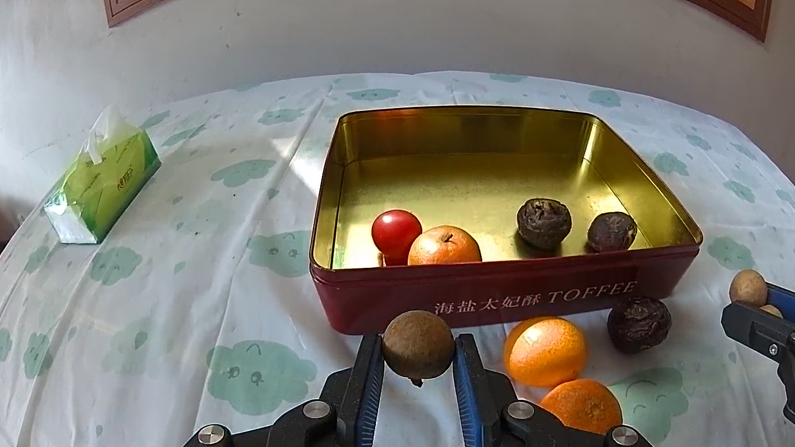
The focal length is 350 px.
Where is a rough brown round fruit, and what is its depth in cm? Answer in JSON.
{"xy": [419, 345], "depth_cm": 11.0}
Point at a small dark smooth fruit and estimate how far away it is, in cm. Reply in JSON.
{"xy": [542, 219], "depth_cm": 22.0}
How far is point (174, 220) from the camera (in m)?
0.259
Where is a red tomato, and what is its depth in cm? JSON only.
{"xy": [393, 232], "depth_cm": 20.8}
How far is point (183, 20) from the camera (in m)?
0.490
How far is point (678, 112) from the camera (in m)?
0.451
